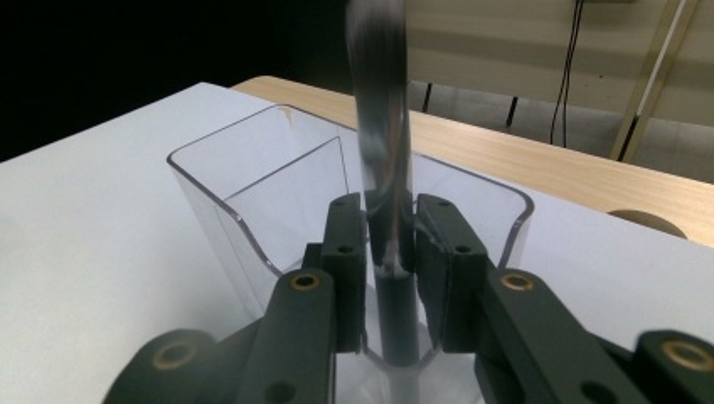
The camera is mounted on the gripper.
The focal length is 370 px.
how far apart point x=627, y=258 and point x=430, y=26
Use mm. Straight line: 1354 millimetres.
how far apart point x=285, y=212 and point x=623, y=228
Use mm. Straight line: 202 millimetres.
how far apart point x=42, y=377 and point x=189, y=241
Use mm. Straight line: 104 millimetres.
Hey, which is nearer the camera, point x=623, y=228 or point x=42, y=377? Point x=42, y=377 is the nearer one.
